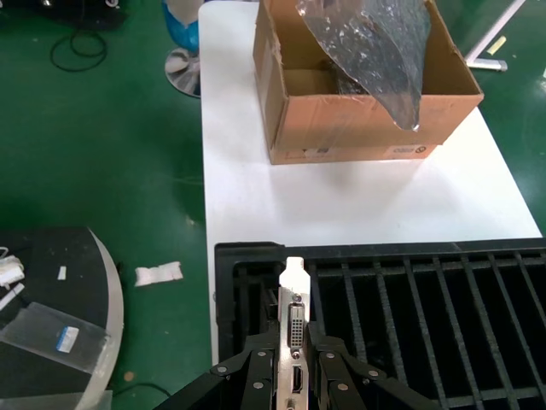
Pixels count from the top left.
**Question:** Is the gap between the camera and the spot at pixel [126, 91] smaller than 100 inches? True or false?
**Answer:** True.

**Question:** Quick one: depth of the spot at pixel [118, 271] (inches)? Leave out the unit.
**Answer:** 44.2

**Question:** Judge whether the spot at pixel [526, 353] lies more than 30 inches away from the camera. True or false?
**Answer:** False.

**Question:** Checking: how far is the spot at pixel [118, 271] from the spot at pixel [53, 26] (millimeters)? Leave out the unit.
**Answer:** 1293

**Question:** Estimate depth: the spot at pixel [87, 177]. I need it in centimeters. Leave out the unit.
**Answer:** 125.9

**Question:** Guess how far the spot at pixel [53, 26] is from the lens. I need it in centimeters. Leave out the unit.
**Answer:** 158.4

